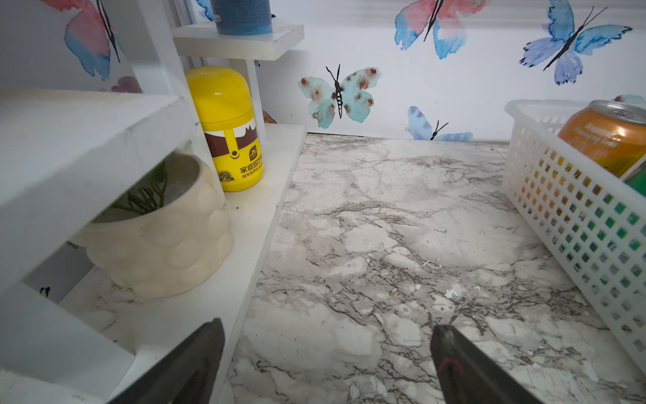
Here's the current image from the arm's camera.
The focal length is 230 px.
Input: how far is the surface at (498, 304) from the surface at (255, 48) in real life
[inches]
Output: 13.0 in
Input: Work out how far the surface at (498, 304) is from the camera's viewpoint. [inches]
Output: 8.1 in
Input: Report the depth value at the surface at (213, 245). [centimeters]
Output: 19.5 cm
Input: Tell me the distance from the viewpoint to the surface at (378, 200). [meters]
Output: 0.304 m
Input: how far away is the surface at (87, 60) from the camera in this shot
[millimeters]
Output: 271 mm
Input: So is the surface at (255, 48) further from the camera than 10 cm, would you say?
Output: Yep
